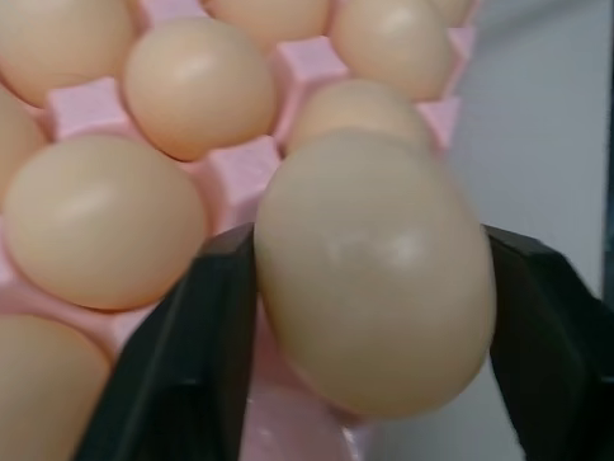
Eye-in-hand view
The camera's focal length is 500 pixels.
How far does the camera sit from the egg at <374, 267>? Measure in cm. Number only.

7.7

I'm trying to figure out if the spot at <608, 328> or the spot at <126, 76> is closer to the camera. Which?

spot at <608, 328>

What's the depth of the spot at <212, 112> in this frame? Measure in cm. Number only.

12.1

From where the camera sits, does the spot at <358, 100> lie nearer than the spot at <13, 249>?

Nope.

So how far away from us is the spot at <230, 236> in this picture? Measure in cm. Number only.

10.1

